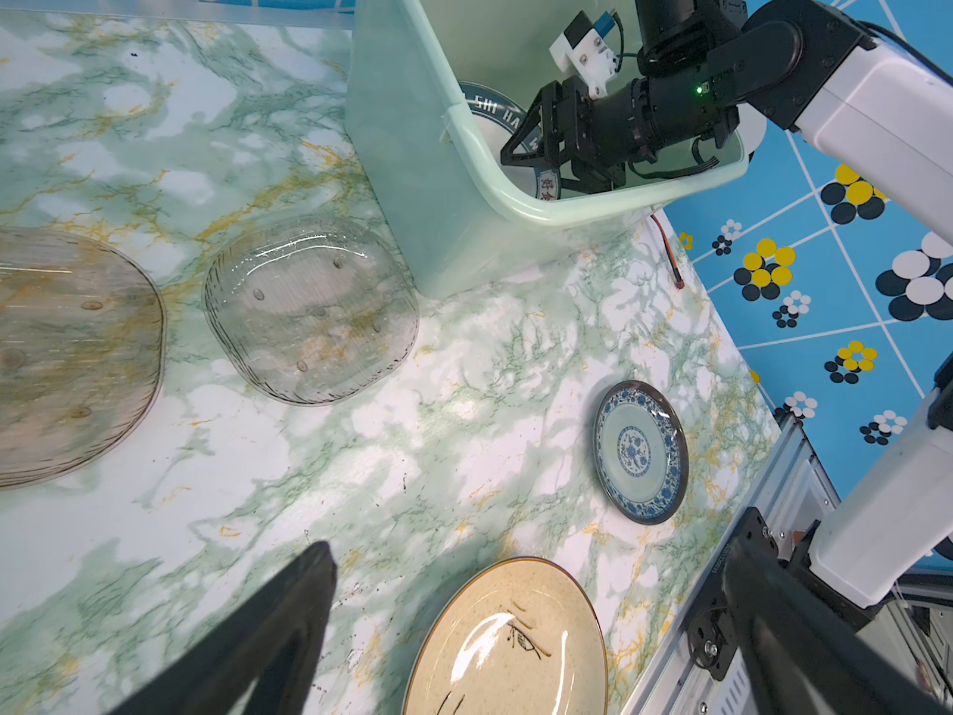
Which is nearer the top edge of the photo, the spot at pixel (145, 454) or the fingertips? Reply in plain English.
The spot at pixel (145, 454) is closer to the top edge than the fingertips.
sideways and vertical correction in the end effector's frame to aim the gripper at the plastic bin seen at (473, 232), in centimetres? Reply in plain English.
In the gripper's frame, pointing the fingers straight at the plastic bin seen at (473, 232) calls for a shift of 3.4 centimetres left and 2.3 centimetres up.
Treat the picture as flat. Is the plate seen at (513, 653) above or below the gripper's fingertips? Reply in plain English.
In the picture, the plate seen at (513, 653) is below the gripper's fingertips.
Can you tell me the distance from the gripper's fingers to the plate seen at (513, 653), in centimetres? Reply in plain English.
The distance from the fingertips to the plate seen at (513, 653) is 31.5 centimetres.
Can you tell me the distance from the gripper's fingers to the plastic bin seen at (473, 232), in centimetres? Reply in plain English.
The distance from the fingertips to the plastic bin seen at (473, 232) is 22.3 centimetres.
